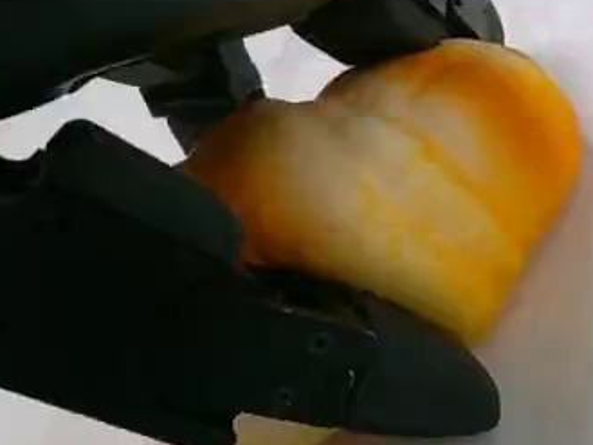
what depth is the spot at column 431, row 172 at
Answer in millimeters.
I'd estimate 114 mm.

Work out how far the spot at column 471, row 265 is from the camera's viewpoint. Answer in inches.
The depth is 4.5 in.

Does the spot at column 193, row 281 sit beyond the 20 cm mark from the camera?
No.

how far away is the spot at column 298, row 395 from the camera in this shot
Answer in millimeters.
Roughly 98 mm from the viewpoint.

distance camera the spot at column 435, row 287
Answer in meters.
Looks like 0.111 m.

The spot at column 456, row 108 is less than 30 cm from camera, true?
Yes.

